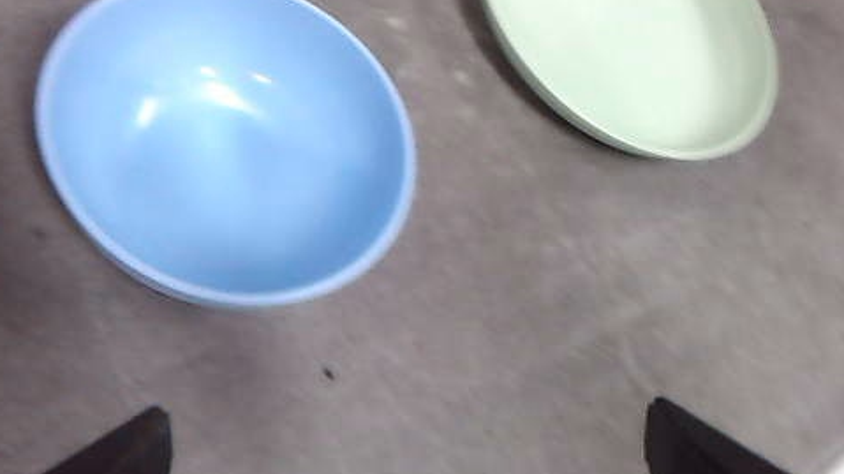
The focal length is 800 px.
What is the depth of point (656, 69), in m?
0.476
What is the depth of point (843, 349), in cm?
45.3
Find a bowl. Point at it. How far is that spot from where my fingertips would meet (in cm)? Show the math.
Where the fingertips would meet: pixel (418, 425), depth: about 12.3 cm
Bowl: pixel (228, 136), depth: about 34.4 cm
Ahead = object depth - fingertip depth = 34.4 - 12.3 = 22.1 cm
Right of the fingertips: about -8.0 cm
Down from the fingertips: about -7.1 cm
Distance = sqrt(ahead^2 + right^2 + down^2) = sqrt(22.1^2 + (-8.0)^2 + (-7.1)^2) = 24.6 cm
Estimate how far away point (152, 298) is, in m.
0.315
